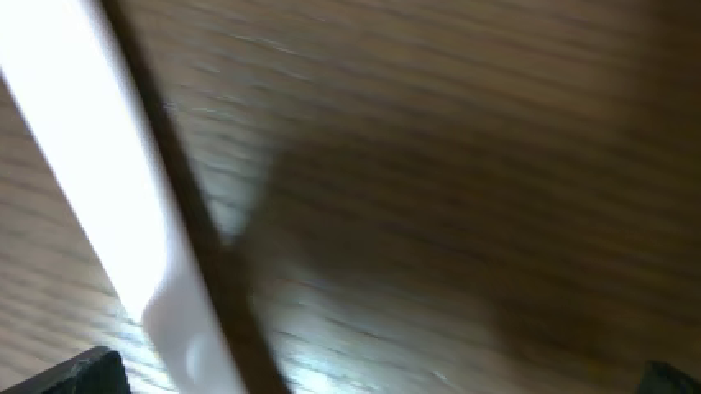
I want to know how far point x=217, y=13 is from the camera. I need it in inches. Roughly is fine. Format: JSON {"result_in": 4}
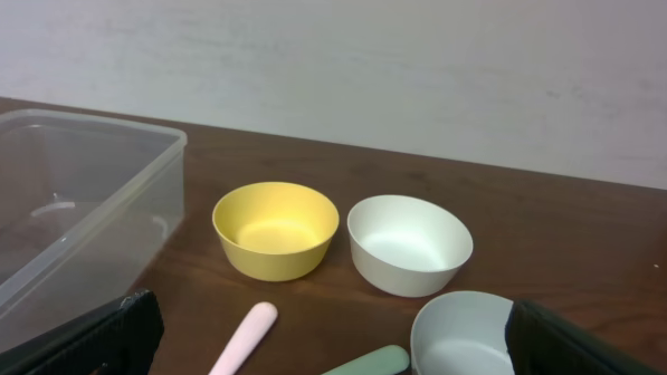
I want to know how far point x=470, y=42 is from the camera. I need it in inches. Roughly is fine. Format: JSON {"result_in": 19}
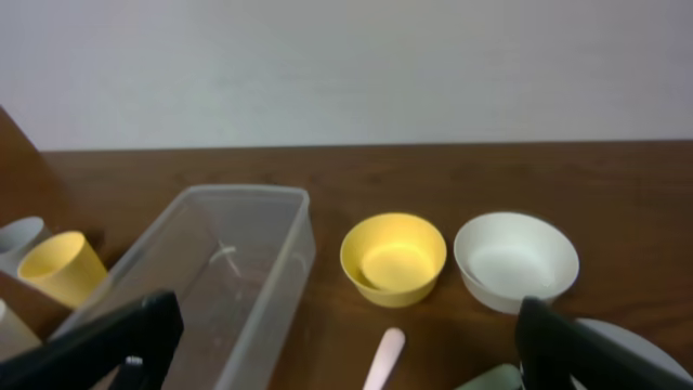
I want to know how far point x=664, y=99 is from the camera. I need it in inches. Roughly is fine. Format: JSON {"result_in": 18}
